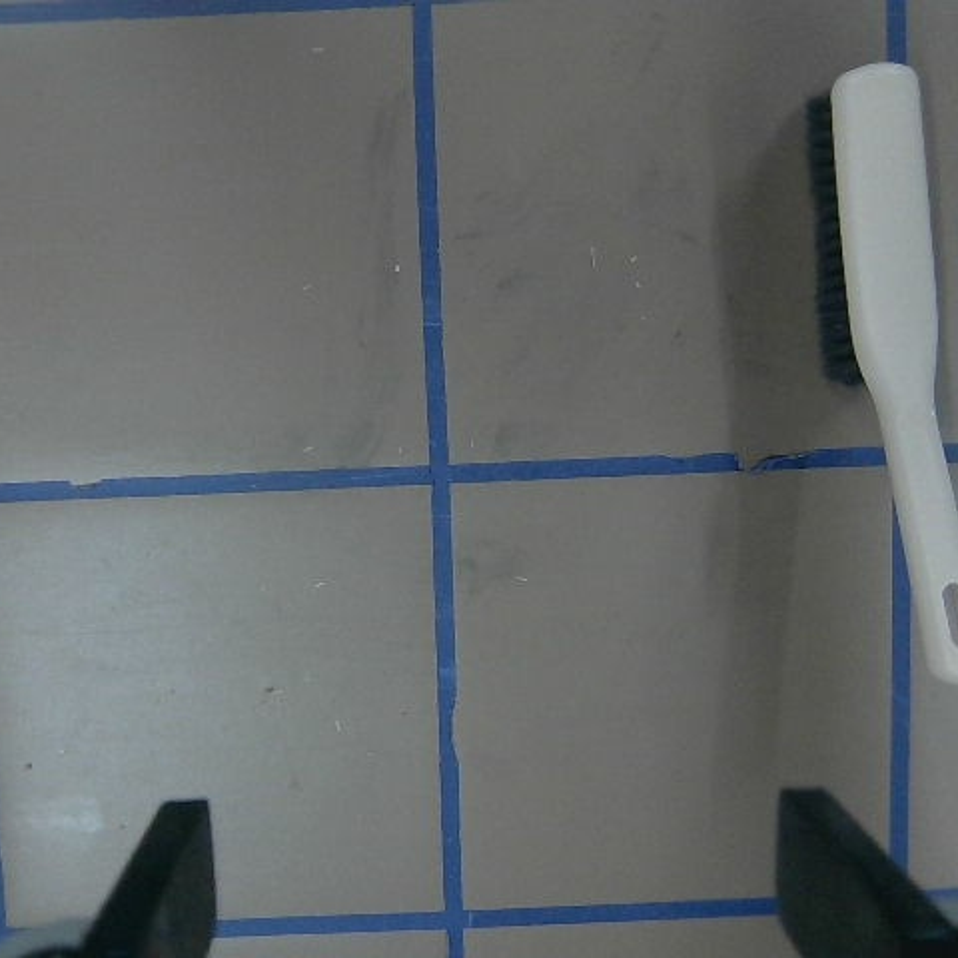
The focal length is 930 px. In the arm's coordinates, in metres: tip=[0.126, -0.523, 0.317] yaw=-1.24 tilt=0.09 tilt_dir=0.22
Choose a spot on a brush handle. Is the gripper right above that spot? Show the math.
Brush handle: at (883, 188)
Spot straight below the gripper: (443, 585)
Gap right in the image ~ 0.202 m
Gap up in the image ~ 0.181 m
Image right, in the arm's axes = (cos(yaw), sin(yaw)) = (cos(-1.24), sin(-1.24)) = (0.325, -0.946)
Image up, in the arm's axes = (-sin(yaw), cos(yaw)) = (0.946, 0.325)
Move = gap right * image right + gap up * image up = 0.202 * (0.325, -0.946) + 0.181 * (0.946, 0.325) = (0.237, -0.132) m
New position = tip + move = (0.126, -0.523) + (0.237, -0.132) = (0.363, -0.655) m
Distance to move = sqrt(0.237**2 + (-0.132)**2) = 0.271 m
Lined up (within 0.02 m)? 0.271 >= 0.02, so no
